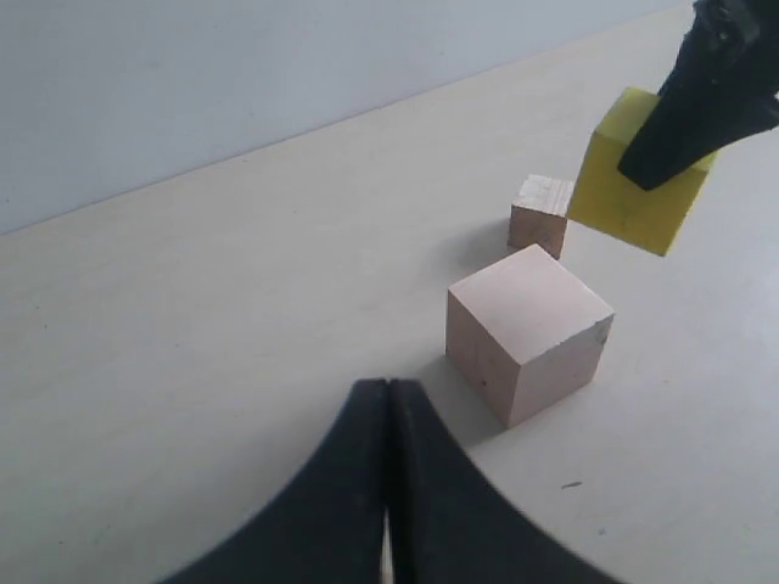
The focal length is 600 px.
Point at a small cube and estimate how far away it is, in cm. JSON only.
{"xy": [528, 329], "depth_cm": 38.7}
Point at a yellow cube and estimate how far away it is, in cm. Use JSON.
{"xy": [610, 203], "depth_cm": 31.4}
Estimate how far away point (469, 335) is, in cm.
41.6
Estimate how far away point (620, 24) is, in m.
0.865
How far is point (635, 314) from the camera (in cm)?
49.4
